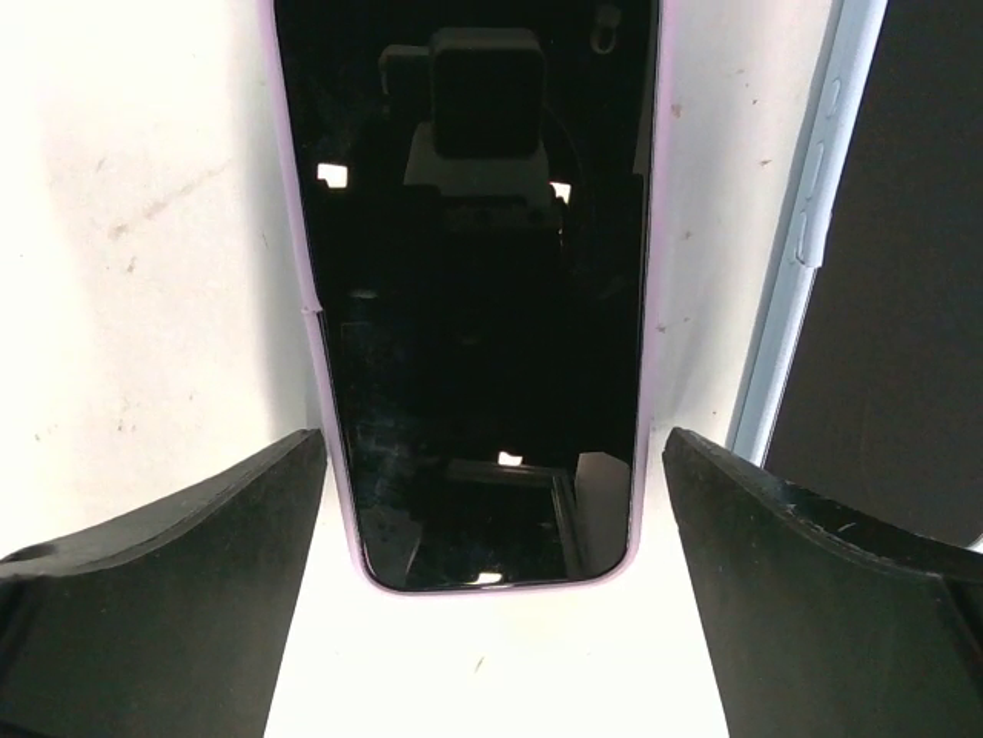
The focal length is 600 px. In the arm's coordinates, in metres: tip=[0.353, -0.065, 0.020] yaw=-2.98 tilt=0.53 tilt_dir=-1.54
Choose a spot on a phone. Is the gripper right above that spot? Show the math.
Phone: pixel (466, 142)
Going straight down, the gripper lands at: (493, 441)
Error right in the picture ≈ -0.006 m
Error up in the picture ≈ 0.070 m
Picture right, in the arm's axes = (cos(yaw), sin(yaw)) = (cos(-2.98), sin(-2.98)) = (-0.987, -0.161)
Picture up, in the arm's axes = (-sin(yaw), cos(yaw)) = (0.161, -0.987)
Move = error right × picture right + error up × picture up = -0.006 × (-0.987, -0.161) + 0.070 × (0.161, -0.987) = (0.017, -0.068) m
Target = tip + move = (0.353, -0.065) + (0.017, -0.068) = (0.370, -0.133) m
Distance to move = √(0.017² + (-0.068)²) = 0.070 m
Lined up (within 0.02 m)? 0.070 ≥ 0.02, so no
